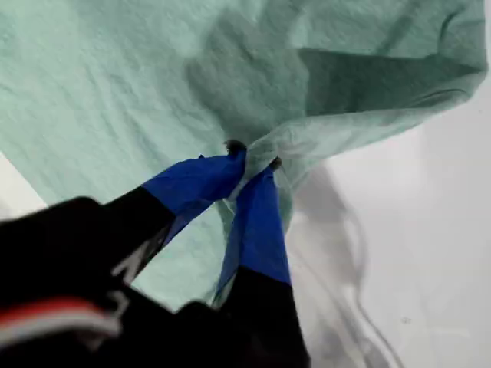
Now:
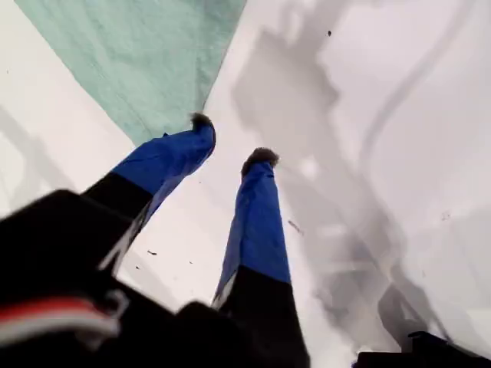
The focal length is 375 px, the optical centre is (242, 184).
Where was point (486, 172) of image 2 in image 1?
[426, 267]
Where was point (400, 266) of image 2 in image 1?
[355, 334]
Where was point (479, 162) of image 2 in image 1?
[420, 258]
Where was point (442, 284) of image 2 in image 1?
[392, 350]
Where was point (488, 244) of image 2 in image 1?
[429, 322]
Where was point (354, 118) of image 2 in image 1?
[310, 213]
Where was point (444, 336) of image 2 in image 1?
out of view
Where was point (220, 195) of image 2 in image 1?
[189, 266]
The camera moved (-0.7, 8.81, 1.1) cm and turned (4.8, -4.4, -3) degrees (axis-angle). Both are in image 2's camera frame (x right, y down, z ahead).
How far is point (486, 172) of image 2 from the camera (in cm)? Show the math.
Match in image 1: (426, 267)
Lens distortion: small
Corrected for the turn = (426, 267) rotated by (-4.8, 4.4, 3) degrees = (462, 316)
Parallax in y = 316 - 172 = 144 px
Pixels from centre = 316 - 184 = 132 px
Depth = (focal length * move down - pixels from centre * move ahead) / parallax = (375 * 8.81 - 132 * 1.1) / 144 = (3303.75 - 145.2) / 144 = 3158.55 / 144 = 21.9 cm
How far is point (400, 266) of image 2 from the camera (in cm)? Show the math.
Match in image 1: (355, 334)
Lens distortion: small
Corrected for the turn = (355, 334) rotated by (-4.8, 4.4, 3) degrees = (383, 383)
Parallax in y = 383 - 266 = 117 px
Pixels from centre = 383 - 184 = 199 px
Depth = (focal length * move down - pixels from centre * move ahead) / parallax = (375 * 8.81 - 199 * 1.1) / 117 = (3303.75 - 218.9) / 117 = 3084.85 / 117 = 26.4 cm
